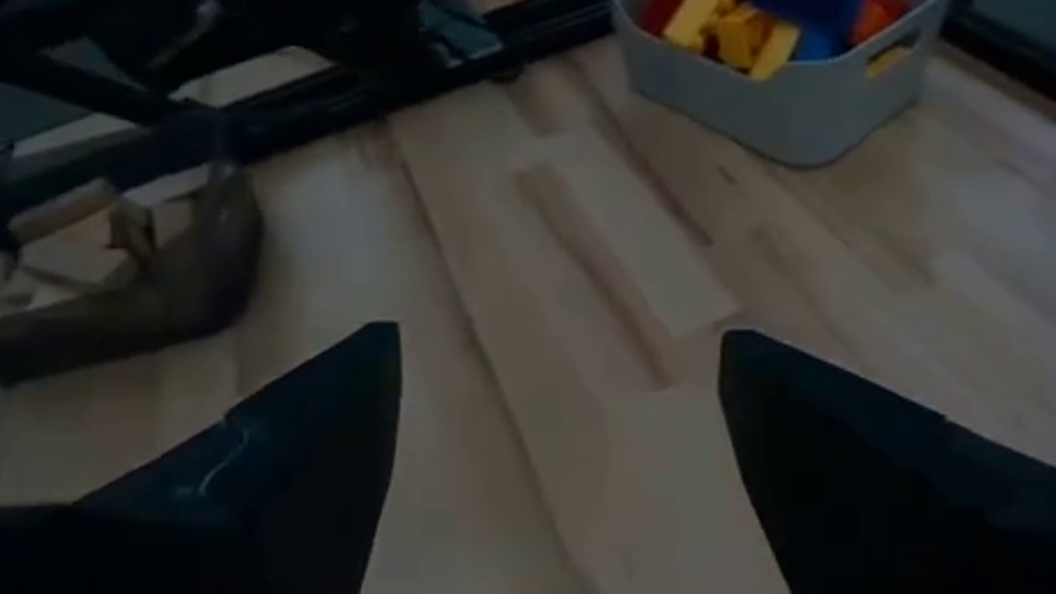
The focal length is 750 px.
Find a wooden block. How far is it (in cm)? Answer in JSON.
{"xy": [81, 201], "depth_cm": 50.7}
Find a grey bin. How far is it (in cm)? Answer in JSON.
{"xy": [801, 116], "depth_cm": 43.7}
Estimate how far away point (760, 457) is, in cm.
9.3
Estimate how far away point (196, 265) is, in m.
0.447
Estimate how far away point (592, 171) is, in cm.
50.5
